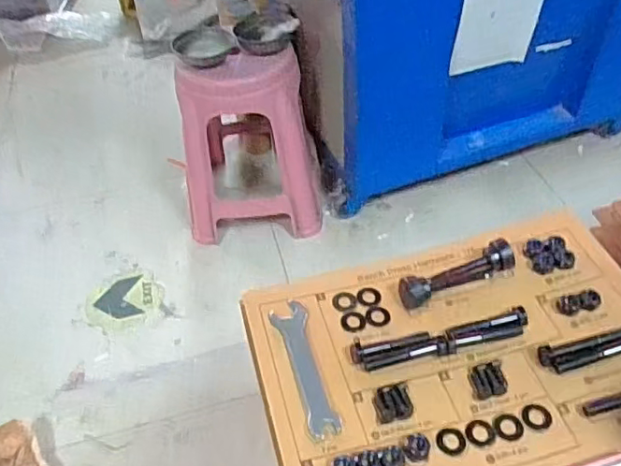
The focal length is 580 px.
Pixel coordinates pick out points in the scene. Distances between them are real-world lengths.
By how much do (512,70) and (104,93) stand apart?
151.2 cm

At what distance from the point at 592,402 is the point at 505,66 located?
4.089ft

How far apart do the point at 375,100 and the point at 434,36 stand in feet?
0.660

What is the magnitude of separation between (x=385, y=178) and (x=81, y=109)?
125.3 centimetres

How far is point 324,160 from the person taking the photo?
1.693 metres

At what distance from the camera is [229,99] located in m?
1.331

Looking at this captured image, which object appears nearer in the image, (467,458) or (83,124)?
(467,458)

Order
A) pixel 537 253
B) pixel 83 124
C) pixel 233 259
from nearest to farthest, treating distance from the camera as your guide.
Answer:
pixel 537 253 < pixel 233 259 < pixel 83 124

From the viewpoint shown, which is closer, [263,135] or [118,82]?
[263,135]

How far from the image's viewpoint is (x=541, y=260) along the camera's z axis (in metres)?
0.476

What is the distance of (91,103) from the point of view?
7.150ft

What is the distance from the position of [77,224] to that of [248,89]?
72.8cm

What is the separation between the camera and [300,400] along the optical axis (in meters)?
0.402

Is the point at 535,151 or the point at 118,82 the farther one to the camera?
the point at 118,82

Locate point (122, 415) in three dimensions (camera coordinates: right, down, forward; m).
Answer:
(-0.407, 0.393, 1.246)

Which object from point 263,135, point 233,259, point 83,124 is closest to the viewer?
point 233,259

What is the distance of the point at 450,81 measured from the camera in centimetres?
145.5

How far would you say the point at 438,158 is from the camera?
158.4 centimetres

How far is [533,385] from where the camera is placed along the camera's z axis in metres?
0.406

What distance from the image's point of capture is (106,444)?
3.959ft

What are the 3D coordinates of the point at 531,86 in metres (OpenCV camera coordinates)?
(0.589, -0.390, 1.537)

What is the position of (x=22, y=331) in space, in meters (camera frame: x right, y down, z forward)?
(-0.715, 0.245, 1.434)

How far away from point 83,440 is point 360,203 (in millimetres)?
904
